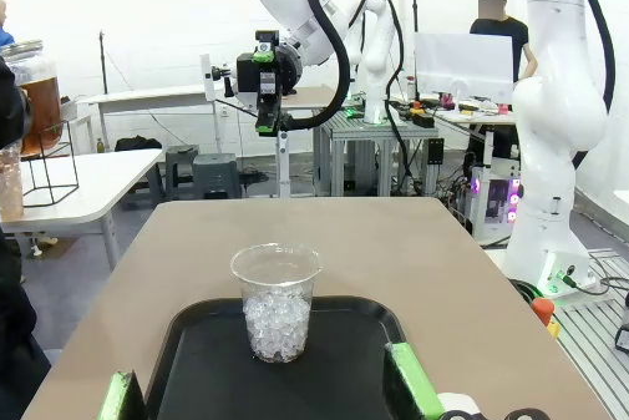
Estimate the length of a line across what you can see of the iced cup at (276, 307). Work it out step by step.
Physical span: about 12.5 cm
Edges: (276, 243), (276, 362)
Span in the image = 362 - 243 = 119 px
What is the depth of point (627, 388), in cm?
50.4
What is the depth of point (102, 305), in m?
0.58
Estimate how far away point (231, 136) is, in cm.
378.5
